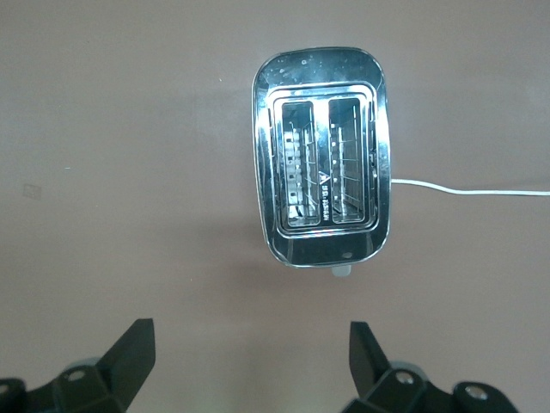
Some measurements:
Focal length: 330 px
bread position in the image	no bread in this image
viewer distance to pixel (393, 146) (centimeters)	55.6
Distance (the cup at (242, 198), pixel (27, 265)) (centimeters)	not found
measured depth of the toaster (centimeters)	37.5
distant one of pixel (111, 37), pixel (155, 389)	pixel (155, 389)
